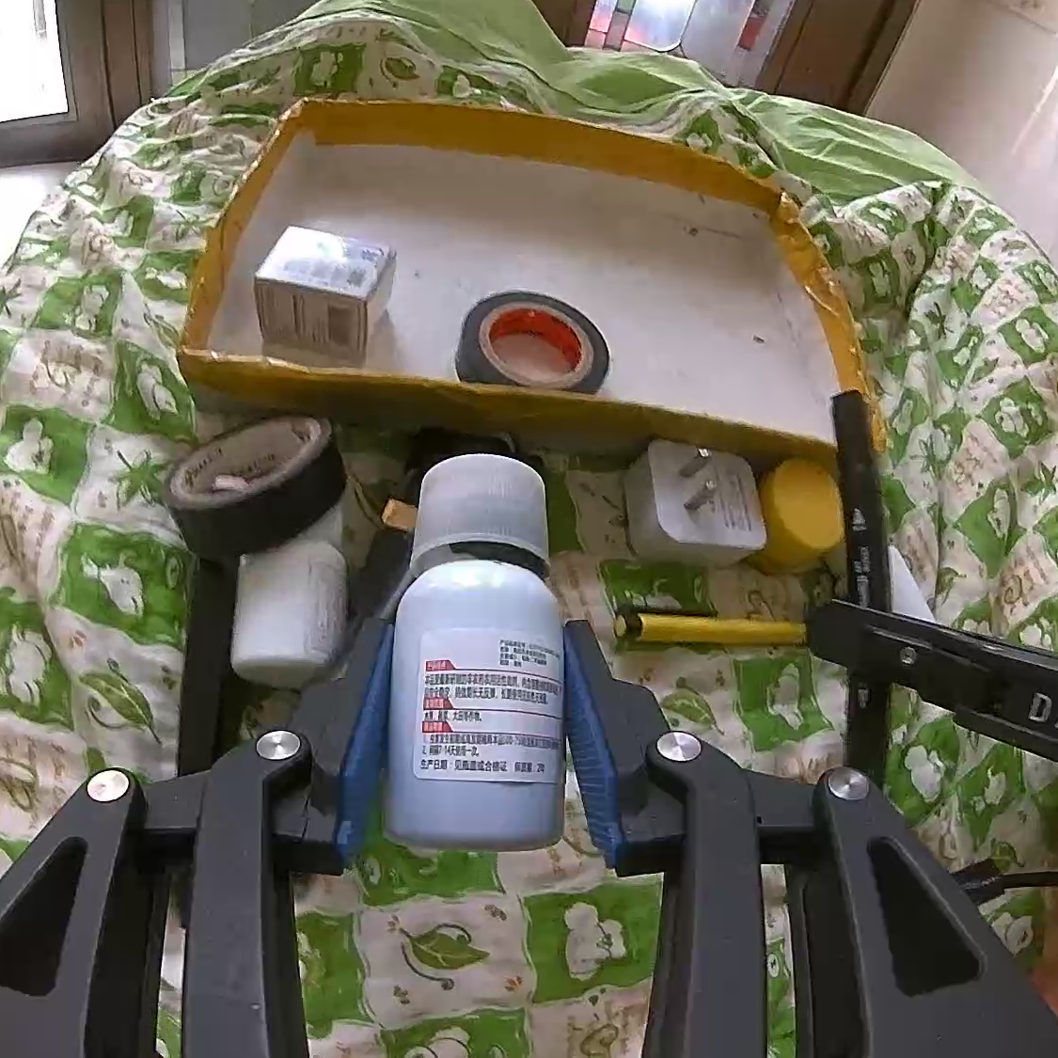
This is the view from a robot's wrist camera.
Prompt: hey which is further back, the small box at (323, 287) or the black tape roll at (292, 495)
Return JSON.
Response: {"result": "small box"}

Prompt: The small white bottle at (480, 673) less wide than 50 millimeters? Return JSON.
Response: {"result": true}

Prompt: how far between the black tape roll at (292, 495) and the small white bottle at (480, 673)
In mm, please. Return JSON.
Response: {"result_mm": 84}

